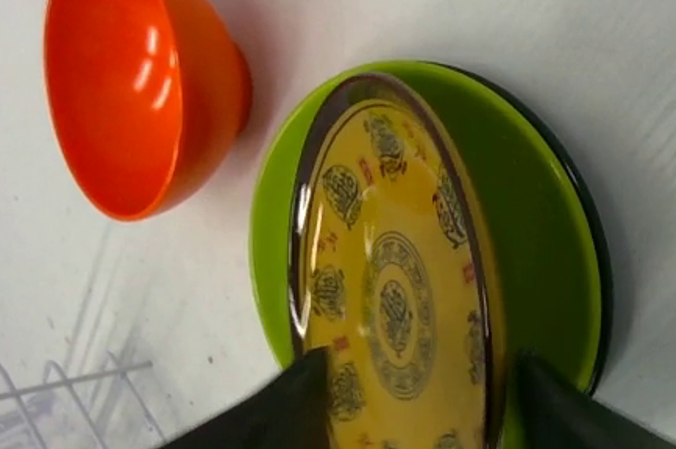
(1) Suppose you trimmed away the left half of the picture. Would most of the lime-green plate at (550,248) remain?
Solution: yes
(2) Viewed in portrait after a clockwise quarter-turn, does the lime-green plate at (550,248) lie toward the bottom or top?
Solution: bottom
